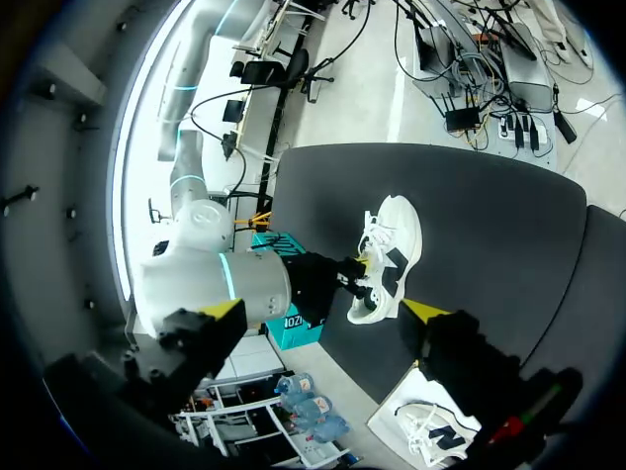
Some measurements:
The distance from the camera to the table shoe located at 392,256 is 0.393 metres.
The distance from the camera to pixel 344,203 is 0.618 metres.
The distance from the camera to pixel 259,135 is 3.040 metres.
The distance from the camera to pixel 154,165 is 2.258 metres.
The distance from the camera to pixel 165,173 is 2.391 metres.
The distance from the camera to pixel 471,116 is 0.696 metres.
